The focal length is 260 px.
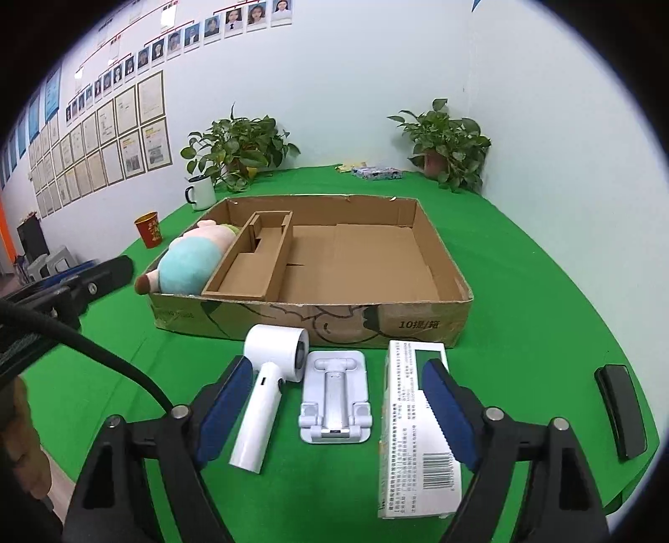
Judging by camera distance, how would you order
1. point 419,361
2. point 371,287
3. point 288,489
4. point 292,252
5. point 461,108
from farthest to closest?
point 461,108 > point 292,252 > point 371,287 > point 419,361 > point 288,489

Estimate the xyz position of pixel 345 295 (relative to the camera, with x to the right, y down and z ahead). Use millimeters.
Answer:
(12, 8, 371)

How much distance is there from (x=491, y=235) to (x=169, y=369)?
73.5 centimetres

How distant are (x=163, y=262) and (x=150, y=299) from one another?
0.173 ft

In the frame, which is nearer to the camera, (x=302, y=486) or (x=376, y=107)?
(x=302, y=486)

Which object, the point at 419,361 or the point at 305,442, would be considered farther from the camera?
the point at 419,361

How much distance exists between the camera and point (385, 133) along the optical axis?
1.069 metres

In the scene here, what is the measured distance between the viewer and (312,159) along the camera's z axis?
1176mm

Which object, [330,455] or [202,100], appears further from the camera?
[202,100]

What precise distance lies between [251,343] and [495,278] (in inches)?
16.93

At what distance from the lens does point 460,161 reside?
31.34 inches

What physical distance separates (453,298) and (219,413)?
0.305m

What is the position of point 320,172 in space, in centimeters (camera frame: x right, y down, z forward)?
(-7.4, -52.5, 107.3)

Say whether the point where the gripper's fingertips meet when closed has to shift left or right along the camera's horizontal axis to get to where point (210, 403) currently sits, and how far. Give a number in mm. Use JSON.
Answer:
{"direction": "left", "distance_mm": 43}

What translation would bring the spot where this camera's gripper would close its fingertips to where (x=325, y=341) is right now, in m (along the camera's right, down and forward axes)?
(-0.014, 0.023, 0.164)

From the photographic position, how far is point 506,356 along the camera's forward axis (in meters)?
0.280

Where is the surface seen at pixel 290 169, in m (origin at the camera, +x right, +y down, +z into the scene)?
(-0.231, -0.600, 1.174)

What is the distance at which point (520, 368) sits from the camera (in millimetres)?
263

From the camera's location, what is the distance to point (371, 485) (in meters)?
0.178

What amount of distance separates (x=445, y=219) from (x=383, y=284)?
14.90 inches

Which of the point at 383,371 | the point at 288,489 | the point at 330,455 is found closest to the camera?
the point at 288,489

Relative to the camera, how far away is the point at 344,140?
1.106 metres

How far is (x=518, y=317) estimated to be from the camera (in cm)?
33.7

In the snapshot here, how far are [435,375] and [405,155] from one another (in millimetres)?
1285

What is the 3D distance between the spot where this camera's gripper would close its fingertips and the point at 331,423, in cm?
11.8

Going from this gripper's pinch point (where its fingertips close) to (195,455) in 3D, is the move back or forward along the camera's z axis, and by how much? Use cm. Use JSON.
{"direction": "back", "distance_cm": 7.5}

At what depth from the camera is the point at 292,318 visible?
0.274 m
